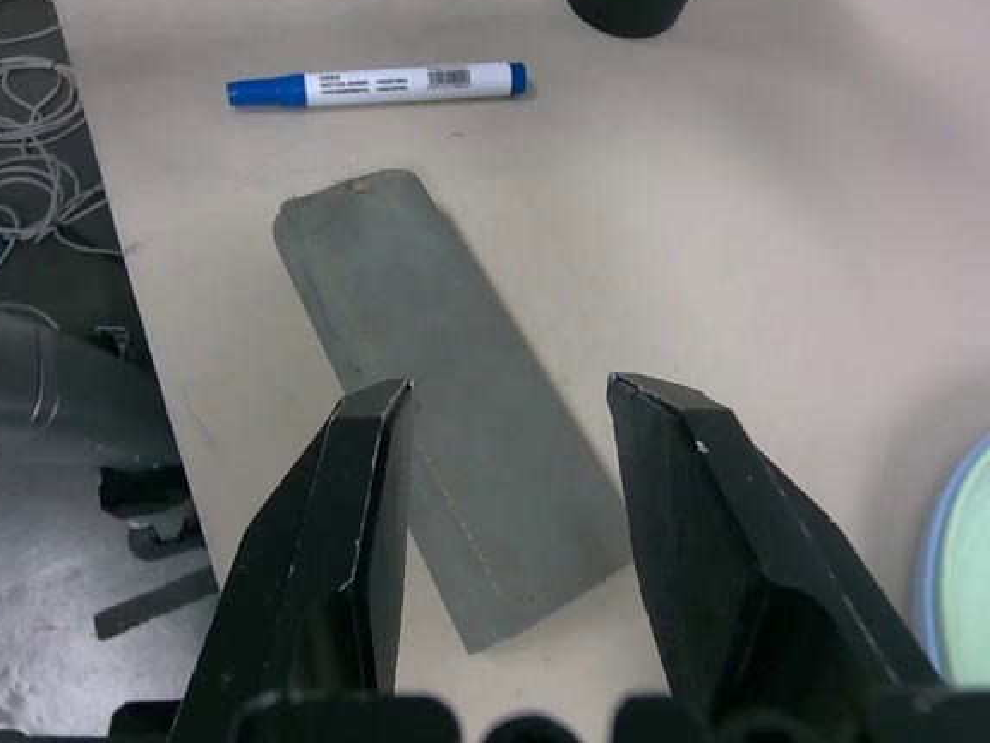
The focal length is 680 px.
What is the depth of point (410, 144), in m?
0.276
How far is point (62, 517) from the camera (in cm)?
79.4
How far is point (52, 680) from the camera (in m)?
0.729
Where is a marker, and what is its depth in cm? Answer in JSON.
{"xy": [488, 78], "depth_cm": 28.3}
